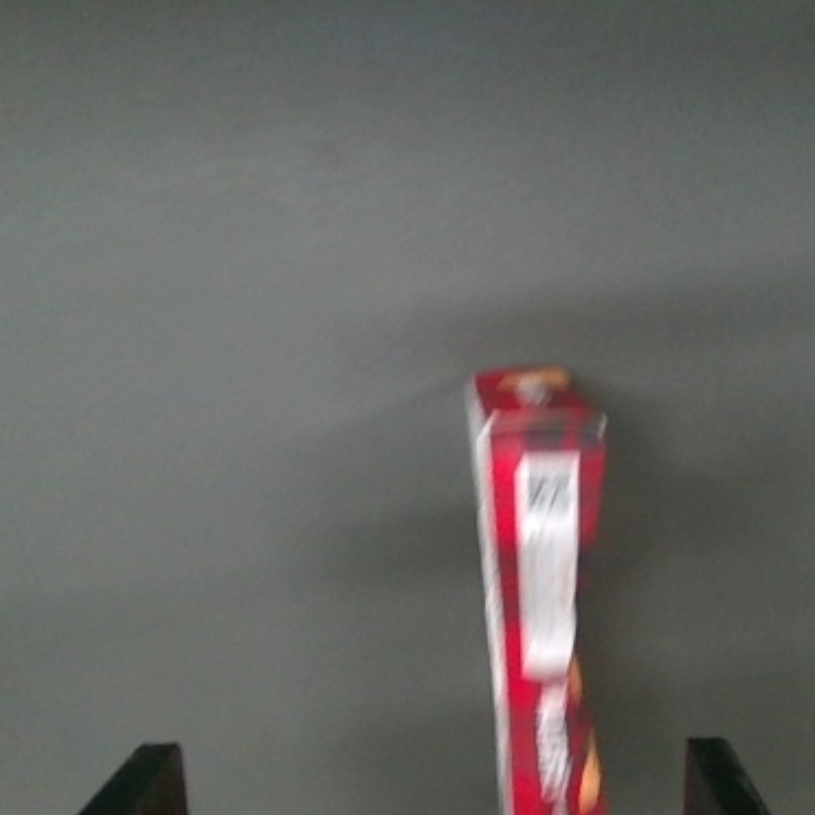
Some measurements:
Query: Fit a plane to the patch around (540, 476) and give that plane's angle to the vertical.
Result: 87 deg
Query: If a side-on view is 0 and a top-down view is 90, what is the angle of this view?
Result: 79 deg
